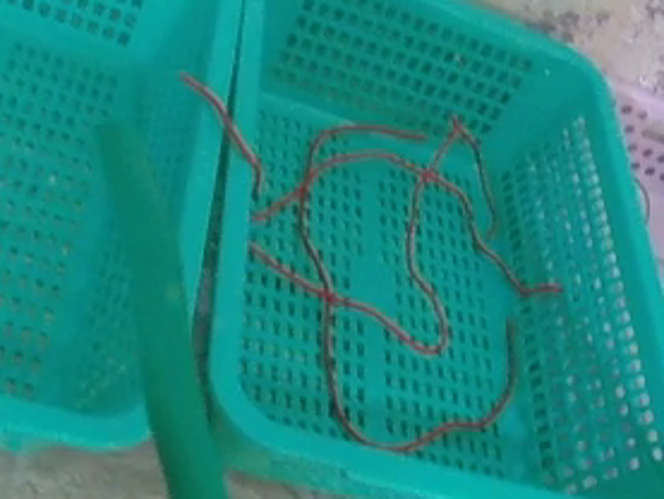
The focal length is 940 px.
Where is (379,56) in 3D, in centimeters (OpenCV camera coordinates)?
(3.1, -13.0, 63.9)

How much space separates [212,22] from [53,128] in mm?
118

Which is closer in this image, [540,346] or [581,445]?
[581,445]

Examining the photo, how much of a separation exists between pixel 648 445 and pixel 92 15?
41.0cm

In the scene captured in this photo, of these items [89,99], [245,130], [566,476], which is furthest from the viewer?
[89,99]

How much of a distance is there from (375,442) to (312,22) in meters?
0.274

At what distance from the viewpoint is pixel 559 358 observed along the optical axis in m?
0.583

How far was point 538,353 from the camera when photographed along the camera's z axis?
599 millimetres

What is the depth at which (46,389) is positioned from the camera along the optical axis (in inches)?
17.98

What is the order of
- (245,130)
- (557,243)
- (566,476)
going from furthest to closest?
(557,243), (566,476), (245,130)

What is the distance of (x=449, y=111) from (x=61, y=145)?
0.276 meters

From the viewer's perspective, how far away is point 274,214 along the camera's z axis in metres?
0.589

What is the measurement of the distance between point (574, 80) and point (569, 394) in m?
0.223

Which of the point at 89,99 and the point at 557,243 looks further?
the point at 557,243

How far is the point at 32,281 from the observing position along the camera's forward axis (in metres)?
0.487

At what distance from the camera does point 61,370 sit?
0.465 m

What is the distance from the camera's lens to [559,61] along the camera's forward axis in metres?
0.657

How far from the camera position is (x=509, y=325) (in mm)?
625

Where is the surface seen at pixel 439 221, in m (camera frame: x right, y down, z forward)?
(0.073, -0.019, 0.655)

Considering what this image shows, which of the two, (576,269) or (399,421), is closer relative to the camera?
(399,421)

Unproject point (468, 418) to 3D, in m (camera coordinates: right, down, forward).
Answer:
(0.080, 0.100, 0.568)

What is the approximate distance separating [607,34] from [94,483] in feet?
1.541

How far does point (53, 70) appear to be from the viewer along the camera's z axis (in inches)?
22.71
